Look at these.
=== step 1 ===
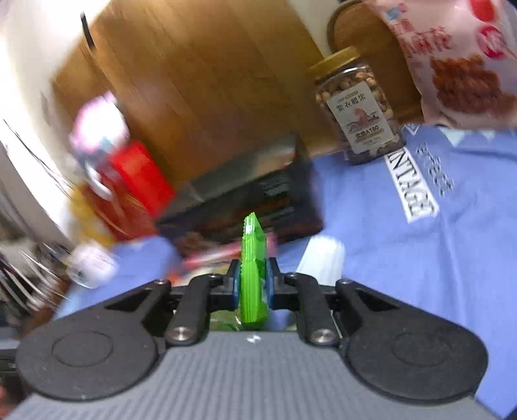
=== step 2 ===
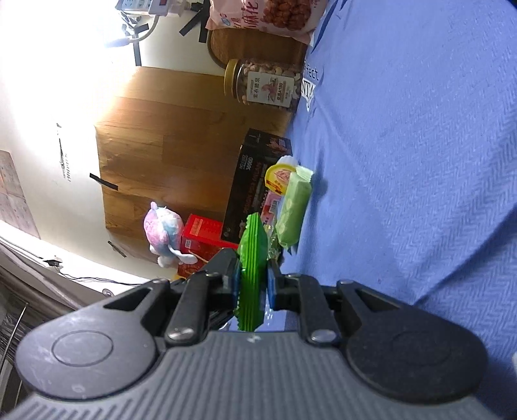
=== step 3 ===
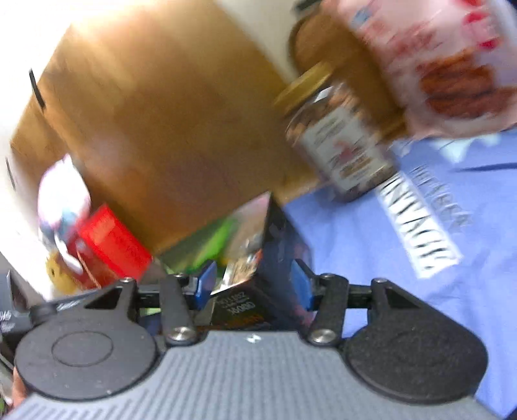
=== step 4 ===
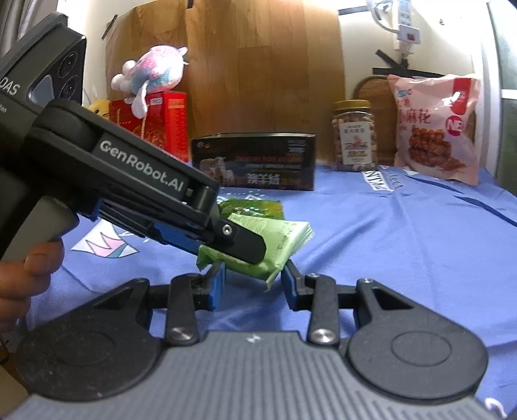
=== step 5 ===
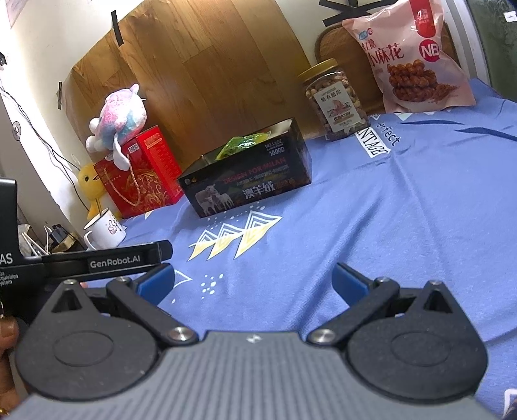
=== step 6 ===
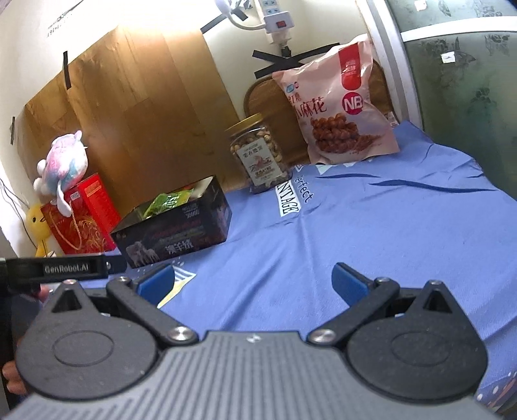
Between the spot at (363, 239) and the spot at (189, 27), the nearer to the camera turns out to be the spot at (363, 239).
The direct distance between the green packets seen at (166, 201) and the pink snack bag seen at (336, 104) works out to 359mm.
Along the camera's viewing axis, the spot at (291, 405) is 33mm out.
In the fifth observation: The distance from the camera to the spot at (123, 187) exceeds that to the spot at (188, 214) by 131mm.
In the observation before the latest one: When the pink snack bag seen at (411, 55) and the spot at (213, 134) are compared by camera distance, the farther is the spot at (213, 134).
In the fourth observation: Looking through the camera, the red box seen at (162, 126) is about 530mm away.
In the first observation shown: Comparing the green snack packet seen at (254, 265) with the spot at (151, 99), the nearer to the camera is the green snack packet seen at (254, 265).
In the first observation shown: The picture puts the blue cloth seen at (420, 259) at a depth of 150mm.
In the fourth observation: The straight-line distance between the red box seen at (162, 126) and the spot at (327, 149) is 412mm.
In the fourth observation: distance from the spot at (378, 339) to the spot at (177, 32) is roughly 766mm
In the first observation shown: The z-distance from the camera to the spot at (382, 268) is 168mm.
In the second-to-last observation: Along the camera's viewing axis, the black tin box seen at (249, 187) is 363mm out.
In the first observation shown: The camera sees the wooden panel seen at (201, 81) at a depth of 403mm.
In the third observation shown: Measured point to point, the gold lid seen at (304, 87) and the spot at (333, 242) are 177mm apart.
